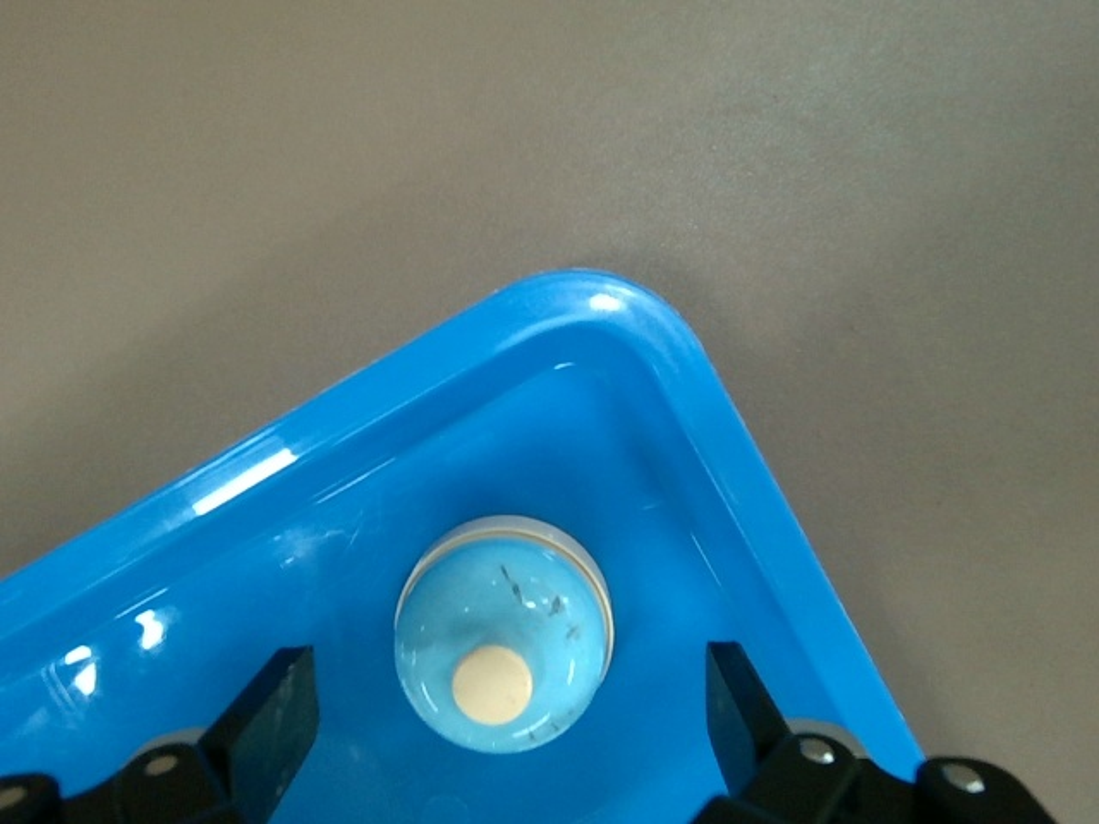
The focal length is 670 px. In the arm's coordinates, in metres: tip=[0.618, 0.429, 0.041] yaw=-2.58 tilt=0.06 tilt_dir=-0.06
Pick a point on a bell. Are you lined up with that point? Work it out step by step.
Bell: at (505, 637)
Going straight down, the gripper lands at: (509, 656)
Error right in the image ≈ -0.001 m
Error up in the image ≈ 0.003 m
Image right, in the arm's axes = (cos(yaw), sin(yaw)) = (cos(-2.58), sin(-2.58)) = (-0.846, -0.533)
Image up, in the arm's axes = (-sin(yaw), cos(yaw)) = (0.533, -0.846)
Move = error right × image right + error up × image up = -0.001 × (-0.846, -0.533) + 0.003 × (0.533, -0.846) = (0.002, -0.002) m
Goal = tip + move = (0.618, 0.429) + (0.002, -0.002) = (0.620, 0.427) m
Distance to move = √(0.002² + (-0.002)²) = 0.003 m
Lined up (within 0.02 m)? 0.003 < 0.02, so yes
